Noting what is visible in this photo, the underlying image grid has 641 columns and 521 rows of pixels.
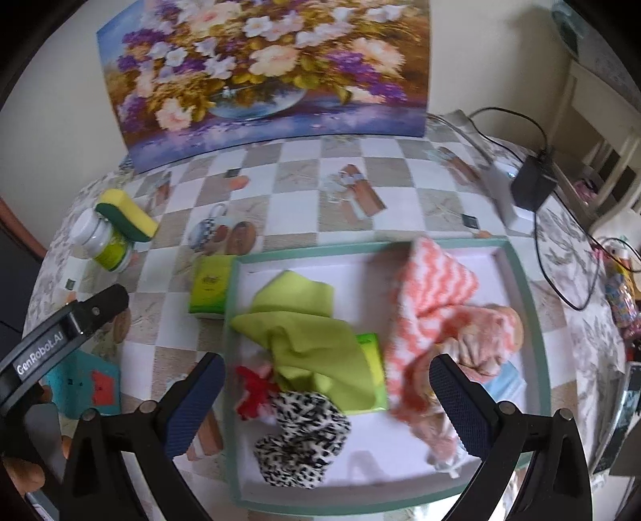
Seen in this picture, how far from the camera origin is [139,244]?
295 millimetres

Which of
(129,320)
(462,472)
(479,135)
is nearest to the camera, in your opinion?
(462,472)

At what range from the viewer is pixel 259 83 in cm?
28.5

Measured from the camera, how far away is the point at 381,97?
30.1 centimetres

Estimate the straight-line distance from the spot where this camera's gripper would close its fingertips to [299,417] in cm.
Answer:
6.1

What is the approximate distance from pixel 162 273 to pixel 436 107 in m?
0.56

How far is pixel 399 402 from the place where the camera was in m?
0.17

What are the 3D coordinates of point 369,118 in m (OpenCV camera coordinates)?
(0.072, -0.266, 0.332)

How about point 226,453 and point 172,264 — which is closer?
point 226,453

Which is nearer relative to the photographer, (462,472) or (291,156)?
(462,472)

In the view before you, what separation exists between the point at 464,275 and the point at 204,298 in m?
0.24

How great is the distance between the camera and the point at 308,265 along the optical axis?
9.64 inches

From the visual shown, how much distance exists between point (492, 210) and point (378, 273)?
0.20m

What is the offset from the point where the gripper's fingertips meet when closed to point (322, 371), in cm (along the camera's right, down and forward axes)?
(-0.3, 2.8, 4.0)

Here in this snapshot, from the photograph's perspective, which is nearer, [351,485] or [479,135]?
[351,485]

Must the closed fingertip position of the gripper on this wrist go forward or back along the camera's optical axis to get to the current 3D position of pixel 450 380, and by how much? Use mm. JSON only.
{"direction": "back", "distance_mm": 48}

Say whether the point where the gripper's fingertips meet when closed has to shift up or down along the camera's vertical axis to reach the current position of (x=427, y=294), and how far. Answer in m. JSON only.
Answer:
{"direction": "up", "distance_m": 0.027}

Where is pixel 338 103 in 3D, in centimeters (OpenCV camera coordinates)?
(2.2, -28.3, 31.5)

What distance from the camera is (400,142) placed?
0.34 metres

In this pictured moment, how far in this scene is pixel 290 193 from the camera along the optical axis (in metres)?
0.30

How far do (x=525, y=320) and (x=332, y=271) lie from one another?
0.697 ft

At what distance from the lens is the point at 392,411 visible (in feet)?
0.58

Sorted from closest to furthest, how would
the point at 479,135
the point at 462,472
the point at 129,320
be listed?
1. the point at 462,472
2. the point at 129,320
3. the point at 479,135

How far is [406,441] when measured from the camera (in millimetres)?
170

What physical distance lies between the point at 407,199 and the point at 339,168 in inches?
4.08

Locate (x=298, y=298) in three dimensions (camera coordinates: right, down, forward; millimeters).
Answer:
(-25, 15, 229)

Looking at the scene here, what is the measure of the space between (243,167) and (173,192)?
13.2cm
